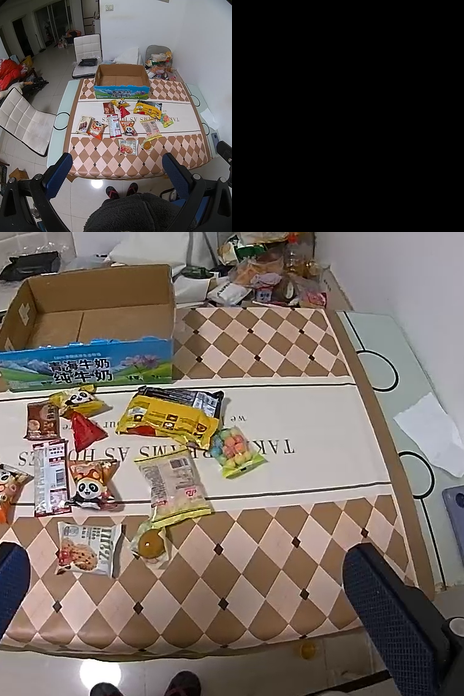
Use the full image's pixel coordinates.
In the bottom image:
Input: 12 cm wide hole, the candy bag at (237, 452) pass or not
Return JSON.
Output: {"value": true}
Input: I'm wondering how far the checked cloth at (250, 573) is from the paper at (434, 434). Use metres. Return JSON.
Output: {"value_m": 0.467}
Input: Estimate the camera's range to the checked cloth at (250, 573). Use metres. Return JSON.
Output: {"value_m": 0.514}
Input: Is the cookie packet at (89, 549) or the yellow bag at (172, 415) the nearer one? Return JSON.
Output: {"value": "cookie packet"}
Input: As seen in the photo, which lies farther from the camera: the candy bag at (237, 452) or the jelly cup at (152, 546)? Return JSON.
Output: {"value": "candy bag"}
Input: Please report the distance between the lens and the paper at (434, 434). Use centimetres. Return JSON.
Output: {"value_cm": 63.7}
